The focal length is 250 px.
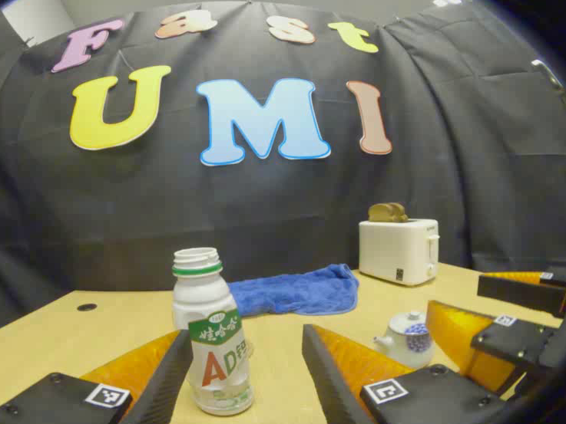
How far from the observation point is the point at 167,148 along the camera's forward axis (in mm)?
569

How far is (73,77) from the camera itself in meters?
0.490

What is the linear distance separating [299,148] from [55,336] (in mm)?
742

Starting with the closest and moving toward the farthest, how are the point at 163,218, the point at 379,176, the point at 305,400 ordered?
1. the point at 305,400
2. the point at 163,218
3. the point at 379,176

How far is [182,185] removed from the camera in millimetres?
573

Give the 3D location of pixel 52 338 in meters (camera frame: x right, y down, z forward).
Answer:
(-0.390, 0.254, 0.226)

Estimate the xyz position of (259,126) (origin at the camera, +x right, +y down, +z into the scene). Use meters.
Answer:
(-0.056, -0.257, 0.615)

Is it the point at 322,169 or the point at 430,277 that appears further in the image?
the point at 322,169

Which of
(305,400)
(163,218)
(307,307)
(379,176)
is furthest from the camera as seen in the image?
(379,176)

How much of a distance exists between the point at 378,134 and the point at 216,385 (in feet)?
2.568

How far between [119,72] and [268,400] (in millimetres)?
966

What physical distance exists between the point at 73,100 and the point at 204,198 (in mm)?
614

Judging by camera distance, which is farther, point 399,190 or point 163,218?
point 399,190

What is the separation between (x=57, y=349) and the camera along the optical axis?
0.659 feet

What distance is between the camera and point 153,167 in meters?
0.559

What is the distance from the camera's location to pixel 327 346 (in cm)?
11.0

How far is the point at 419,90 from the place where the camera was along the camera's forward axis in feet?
2.355

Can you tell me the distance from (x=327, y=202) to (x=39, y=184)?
0.872m

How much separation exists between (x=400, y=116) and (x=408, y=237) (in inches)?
18.14

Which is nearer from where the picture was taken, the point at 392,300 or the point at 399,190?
the point at 392,300

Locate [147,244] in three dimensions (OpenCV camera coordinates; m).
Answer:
(-0.338, 0.091, 0.547)

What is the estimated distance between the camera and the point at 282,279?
0.517 m

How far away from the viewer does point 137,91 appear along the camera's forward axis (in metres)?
0.554
